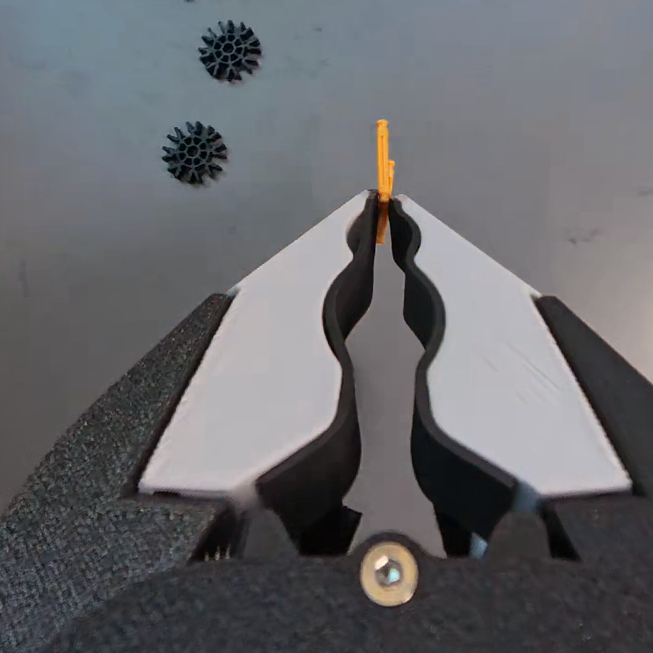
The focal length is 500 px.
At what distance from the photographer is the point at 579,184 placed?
16.7 cm

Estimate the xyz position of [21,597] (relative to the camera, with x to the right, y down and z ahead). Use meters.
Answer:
(-0.031, 0.027, 0.063)

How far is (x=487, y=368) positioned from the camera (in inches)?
3.16

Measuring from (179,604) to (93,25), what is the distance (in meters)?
0.212

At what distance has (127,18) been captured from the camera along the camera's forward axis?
0.621 feet

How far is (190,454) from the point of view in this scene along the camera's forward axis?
0.243ft

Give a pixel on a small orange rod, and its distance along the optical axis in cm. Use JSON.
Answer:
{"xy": [383, 156], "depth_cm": 14.0}

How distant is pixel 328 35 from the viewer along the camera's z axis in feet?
0.584

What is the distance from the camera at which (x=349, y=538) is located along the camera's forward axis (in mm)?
185

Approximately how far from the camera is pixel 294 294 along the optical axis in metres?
0.099

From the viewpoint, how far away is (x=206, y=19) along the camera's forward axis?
18.5 cm

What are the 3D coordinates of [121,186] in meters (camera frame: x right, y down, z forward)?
(-0.075, -0.055, 0.192)
